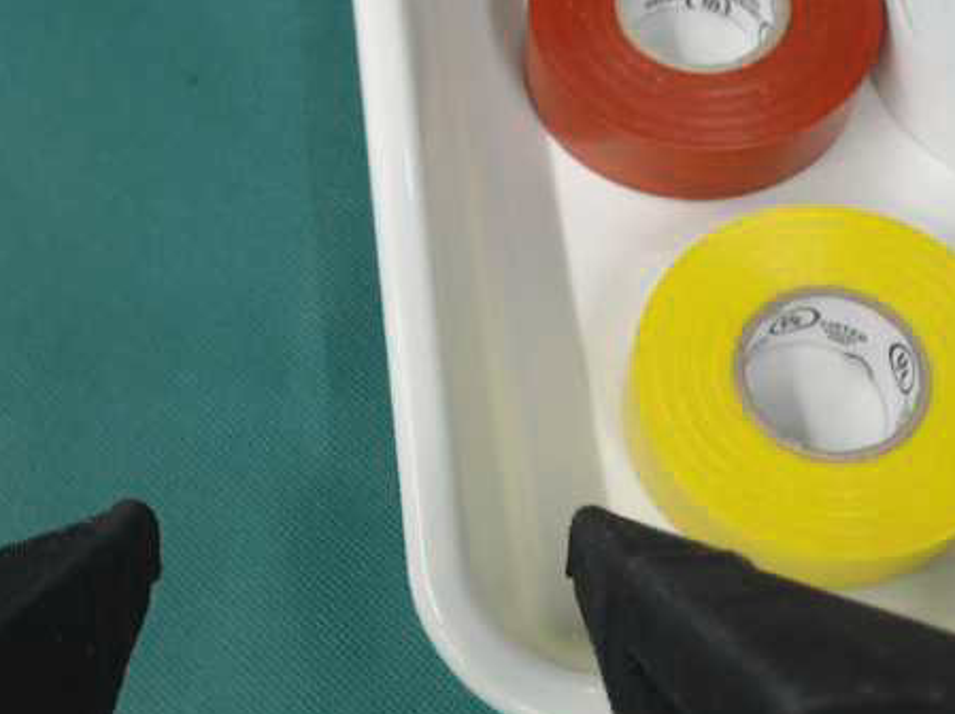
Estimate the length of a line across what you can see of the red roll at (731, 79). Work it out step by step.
Actual size ≈ 7.0 cm
Edge pixels: (528, 79), (862, 79)
Size in the image = 862 − 528 = 334 px
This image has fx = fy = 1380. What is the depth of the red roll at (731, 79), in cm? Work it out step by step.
Distance from the camera = focal length × actual size / size in the image = 1380 × 7.0 / 334 = 28.9 cm
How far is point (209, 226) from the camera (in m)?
0.306
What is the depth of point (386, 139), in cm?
26.3
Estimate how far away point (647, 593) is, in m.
0.125
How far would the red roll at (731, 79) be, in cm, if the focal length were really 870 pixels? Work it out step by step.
Distance from the camera = focal length × actual size / size in the image = 870 × 7.0 / 334 = 18.2 cm
